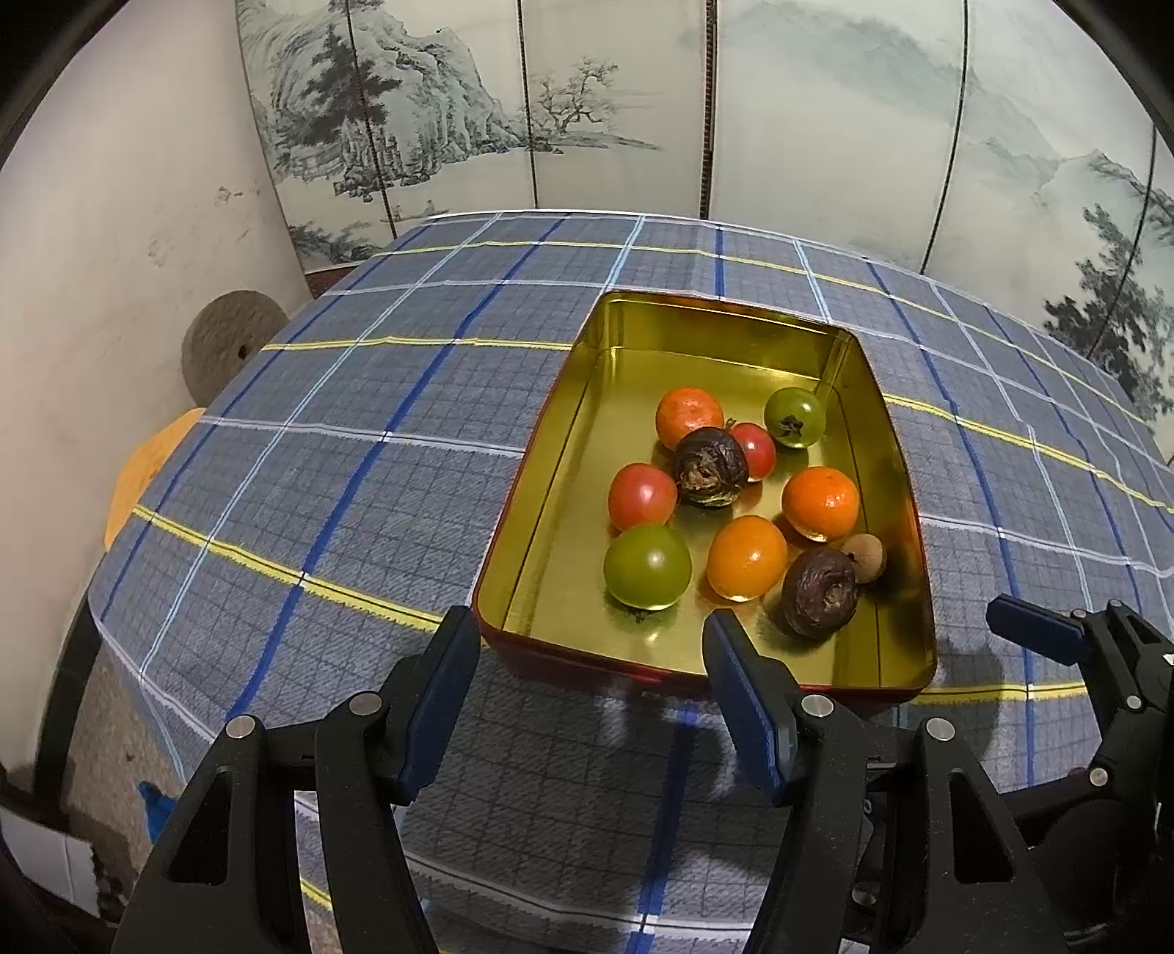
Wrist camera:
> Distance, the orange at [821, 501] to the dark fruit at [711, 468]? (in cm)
around 5.6 centimetres
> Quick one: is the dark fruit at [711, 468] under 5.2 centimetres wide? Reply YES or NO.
YES
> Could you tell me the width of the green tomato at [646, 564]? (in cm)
around 3.6 centimetres
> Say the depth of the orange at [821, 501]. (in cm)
around 19.2 centimetres
